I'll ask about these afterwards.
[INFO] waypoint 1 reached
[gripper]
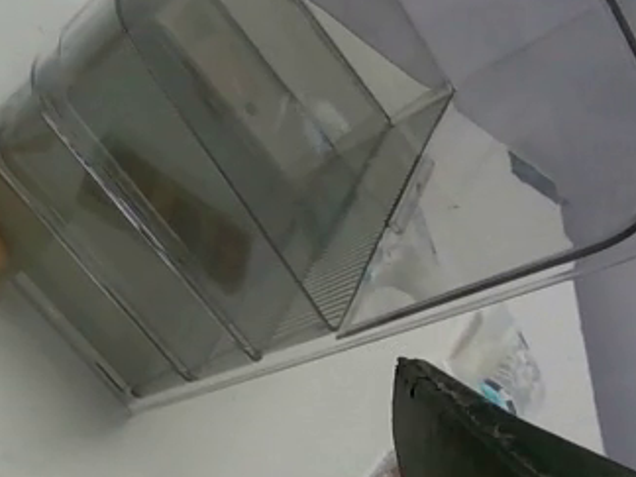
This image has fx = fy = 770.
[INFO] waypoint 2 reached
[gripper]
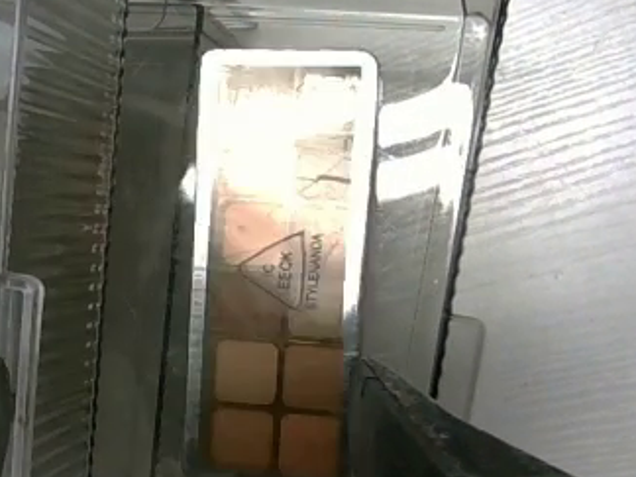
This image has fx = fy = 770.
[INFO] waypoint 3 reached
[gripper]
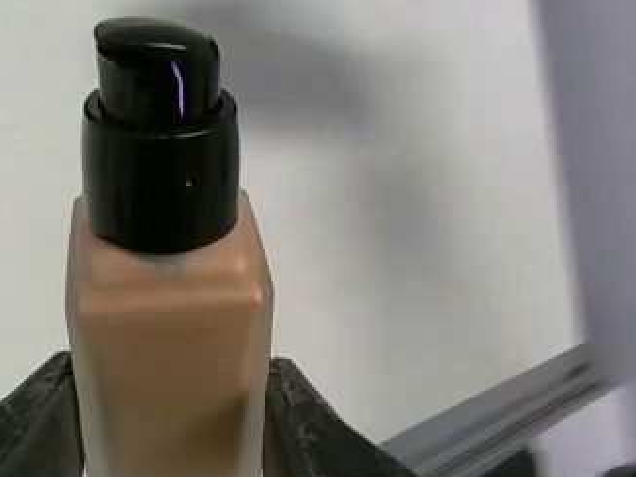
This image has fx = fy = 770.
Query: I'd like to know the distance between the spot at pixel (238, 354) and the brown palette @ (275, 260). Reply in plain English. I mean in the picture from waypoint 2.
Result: Just about 3 centimeters.
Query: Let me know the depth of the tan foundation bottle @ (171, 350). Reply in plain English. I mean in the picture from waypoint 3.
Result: About 12 centimeters.
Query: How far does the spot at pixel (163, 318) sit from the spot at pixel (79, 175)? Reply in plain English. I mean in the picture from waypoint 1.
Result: My estimate is 8 centimeters.
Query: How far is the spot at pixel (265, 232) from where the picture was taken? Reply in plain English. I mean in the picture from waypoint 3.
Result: 44 centimeters.
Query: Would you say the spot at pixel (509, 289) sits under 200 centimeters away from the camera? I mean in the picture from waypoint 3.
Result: Yep.
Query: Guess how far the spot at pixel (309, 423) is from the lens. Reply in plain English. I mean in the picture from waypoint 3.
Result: About 11 centimeters.
